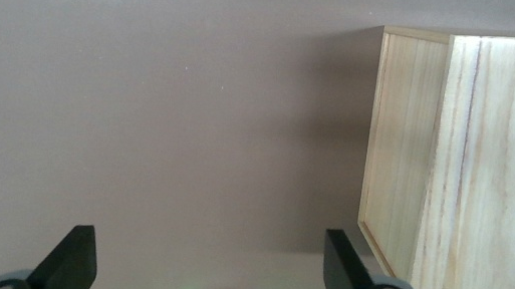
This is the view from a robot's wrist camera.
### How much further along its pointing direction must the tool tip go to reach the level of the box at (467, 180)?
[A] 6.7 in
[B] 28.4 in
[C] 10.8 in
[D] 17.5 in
C

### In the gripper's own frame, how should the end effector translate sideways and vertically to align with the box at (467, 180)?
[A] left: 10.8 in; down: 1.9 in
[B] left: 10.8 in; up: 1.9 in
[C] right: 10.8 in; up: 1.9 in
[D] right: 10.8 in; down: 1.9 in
D

